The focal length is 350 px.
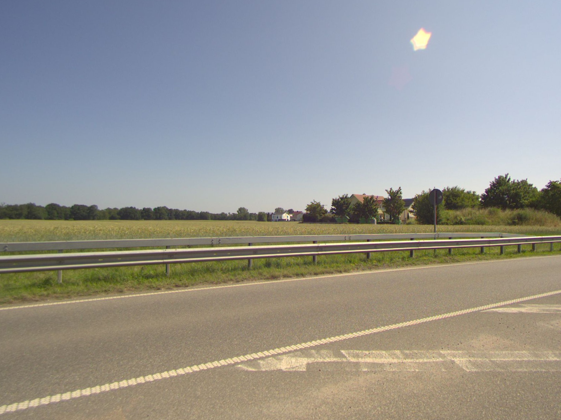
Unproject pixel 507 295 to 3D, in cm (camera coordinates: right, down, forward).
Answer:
(416, 151, 626)

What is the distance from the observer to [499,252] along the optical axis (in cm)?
1317

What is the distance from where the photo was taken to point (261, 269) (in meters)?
8.15

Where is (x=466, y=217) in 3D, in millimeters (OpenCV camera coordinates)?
(32629, 1332, 60289)

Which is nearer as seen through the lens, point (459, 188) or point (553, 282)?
point (553, 282)

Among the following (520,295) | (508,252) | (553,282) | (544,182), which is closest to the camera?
(520,295)

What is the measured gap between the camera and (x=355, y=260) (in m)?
9.53

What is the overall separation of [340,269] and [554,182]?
6119 centimetres

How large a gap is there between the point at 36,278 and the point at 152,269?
2.15 metres

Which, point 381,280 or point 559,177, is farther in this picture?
point 559,177

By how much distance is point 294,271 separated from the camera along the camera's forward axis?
8305 millimetres

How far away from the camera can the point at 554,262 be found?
35.5ft

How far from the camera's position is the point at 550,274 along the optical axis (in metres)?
8.47

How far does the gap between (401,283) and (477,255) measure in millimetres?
6490

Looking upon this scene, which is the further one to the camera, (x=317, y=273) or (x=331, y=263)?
(x=331, y=263)

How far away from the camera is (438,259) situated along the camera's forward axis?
10.9 meters

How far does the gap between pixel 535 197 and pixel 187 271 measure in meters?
70.0

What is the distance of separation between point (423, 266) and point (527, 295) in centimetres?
348

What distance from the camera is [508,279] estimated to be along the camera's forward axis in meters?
7.76

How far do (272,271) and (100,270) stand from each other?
13.6ft

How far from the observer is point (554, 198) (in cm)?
5360

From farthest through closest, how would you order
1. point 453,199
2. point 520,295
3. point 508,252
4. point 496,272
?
point 453,199
point 508,252
point 496,272
point 520,295

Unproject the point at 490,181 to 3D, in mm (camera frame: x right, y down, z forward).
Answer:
(42441, -5463, 69310)
